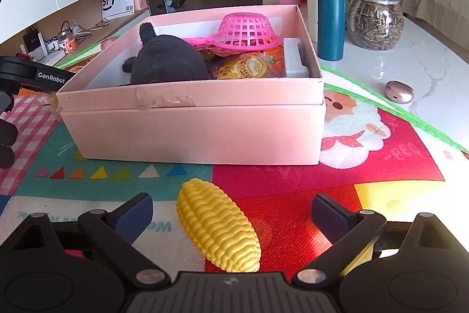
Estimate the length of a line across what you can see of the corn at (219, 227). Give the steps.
Physical size ~ 2.7 cm
Edges: (194, 246), (242, 211)
Size in pixels = sqrt((242 - 194)**2 + (246 - 211)**2) = 59 px
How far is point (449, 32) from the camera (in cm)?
106.5
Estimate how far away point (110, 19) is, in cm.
200.8
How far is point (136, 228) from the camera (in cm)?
10.6
